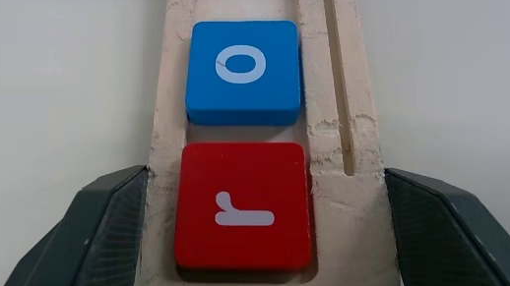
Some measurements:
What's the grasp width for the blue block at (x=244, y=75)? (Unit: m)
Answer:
Something like 0.030 metres.
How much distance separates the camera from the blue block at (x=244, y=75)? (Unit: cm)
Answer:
Its depth is about 10.4 centimetres.
